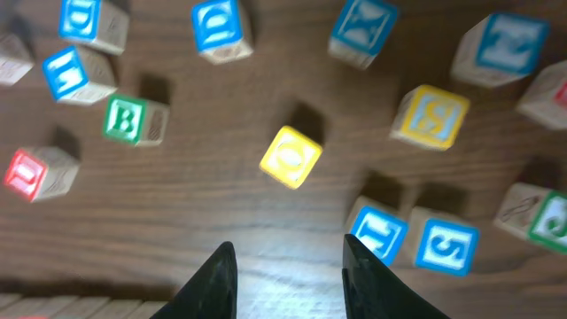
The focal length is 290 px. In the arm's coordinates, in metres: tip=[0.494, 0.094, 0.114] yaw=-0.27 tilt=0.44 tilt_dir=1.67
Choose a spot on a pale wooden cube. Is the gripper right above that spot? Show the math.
Pale wooden cube: at (16, 62)
Where the gripper would land: (308, 202)
Offset right in the picture ≈ -0.234 m
Offset up in the picture ≈ 0.107 m
Picture right, in the arm's axes = (cos(yaw), sin(yaw)) = (cos(-0.27), sin(-0.27)) = (0.964, -0.267)
Picture up, in the arm's axes = (-sin(yaw), cos(yaw)) = (0.267, 0.964)
Move = offset right · picture right + offset up · picture up = -0.234 · (0.964, -0.267) + 0.107 · (0.267, 0.964) = (-0.197, 0.166) m
New position = tip + move = (0.494, 0.094) + (-0.197, 0.166) = (0.297, 0.260) m
Distance to move = √((-0.197)² + 0.166²) = 0.258 m
Lined up (within 0.02 m)? 0.258 ≥ 0.02, so no
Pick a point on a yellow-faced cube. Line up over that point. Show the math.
Yellow-faced cube: at (292, 155)
Where the gripper would land: (308, 202)
Offset right in the picture ≈ -0.008 m
Offset up in the picture ≈ 0.035 m
Picture right, in the arm's axes = (cos(yaw), sin(yaw)) = (cos(-0.27), sin(-0.27)) = (0.964, -0.267)
Picture up, in the arm's axes = (-sin(yaw), cos(yaw)) = (0.267, 0.964)
Move = offset right · picture right + offset up · picture up = -0.008 · (0.964, -0.267) + 0.035 · (0.267, 0.964) = (0.002, 0.036) m
New position = tip + move = (0.494, 0.094) + (0.002, 0.036) = (0.496, 0.130) m
Distance to move = √(0.002² + 0.036²) = 0.036 m
Lined up before the move (within 0.02 m)? 0.036 ≥ 0.02, so no
